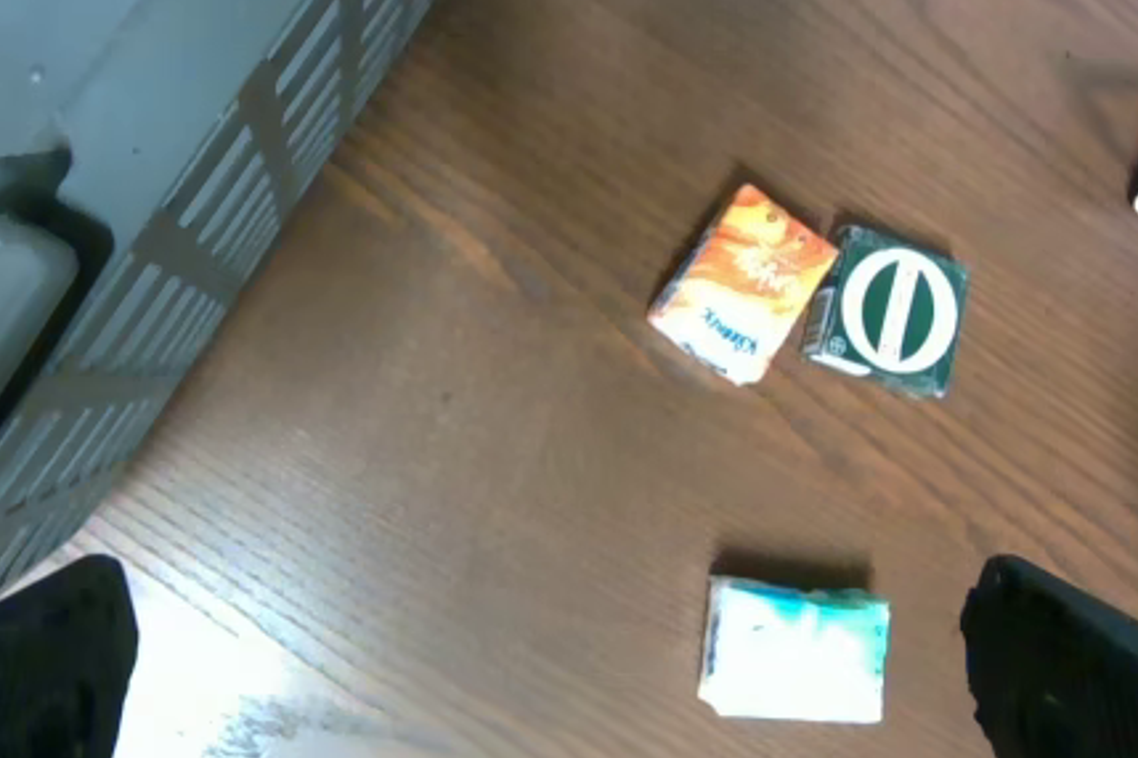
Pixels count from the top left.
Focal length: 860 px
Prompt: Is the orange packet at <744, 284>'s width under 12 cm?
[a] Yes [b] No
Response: [a] Yes

